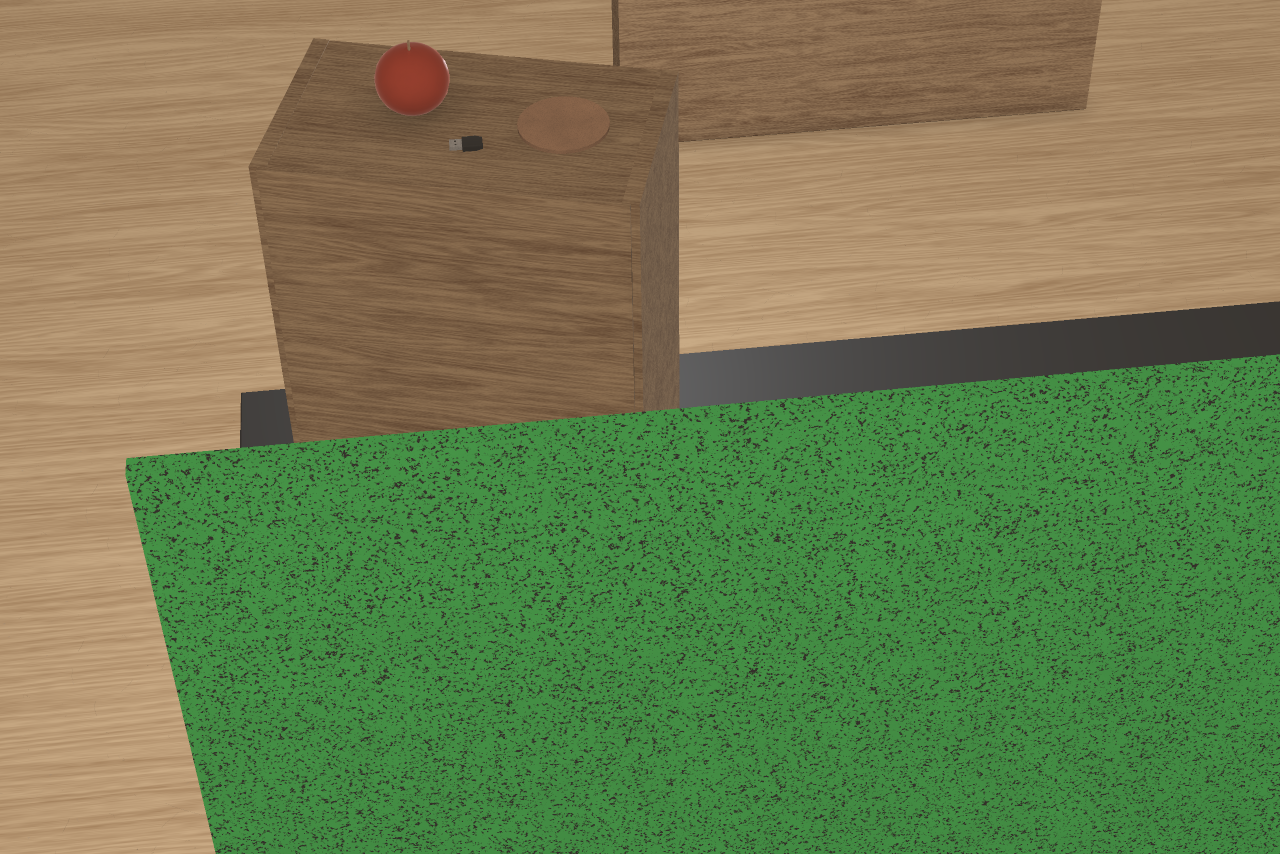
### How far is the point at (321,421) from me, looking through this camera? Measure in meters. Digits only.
2.31

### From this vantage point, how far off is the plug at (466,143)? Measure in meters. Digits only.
2.11

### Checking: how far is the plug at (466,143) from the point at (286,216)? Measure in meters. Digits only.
0.19

